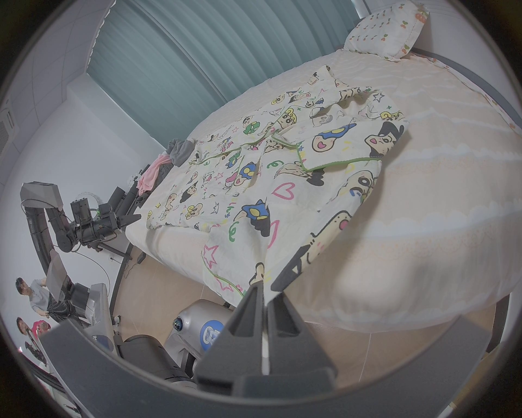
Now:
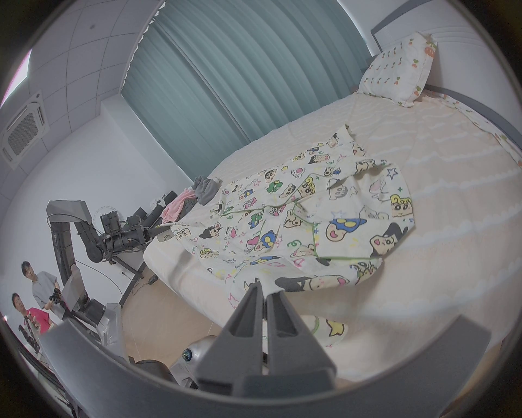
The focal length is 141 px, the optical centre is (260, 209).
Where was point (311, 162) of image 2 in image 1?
[291, 101]
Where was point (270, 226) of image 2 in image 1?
[249, 159]
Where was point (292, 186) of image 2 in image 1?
[271, 124]
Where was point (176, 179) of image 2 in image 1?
[152, 151]
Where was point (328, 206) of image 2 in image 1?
[312, 131]
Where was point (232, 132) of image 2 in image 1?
[208, 94]
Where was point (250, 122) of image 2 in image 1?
[227, 82]
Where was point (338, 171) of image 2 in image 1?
[321, 101]
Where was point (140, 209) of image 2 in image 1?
[118, 188]
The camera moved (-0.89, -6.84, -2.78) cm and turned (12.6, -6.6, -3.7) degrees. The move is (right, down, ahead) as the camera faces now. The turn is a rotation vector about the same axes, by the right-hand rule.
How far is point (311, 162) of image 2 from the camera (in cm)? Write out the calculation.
Match in image 1: (291, 101)
Lens distortion: too large to triangulate
Depth by eye ≈ 37.2 cm
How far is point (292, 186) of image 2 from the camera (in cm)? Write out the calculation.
Match in image 1: (271, 124)
Lens distortion: too large to triangulate
Depth by eye ≈ 35.5 cm
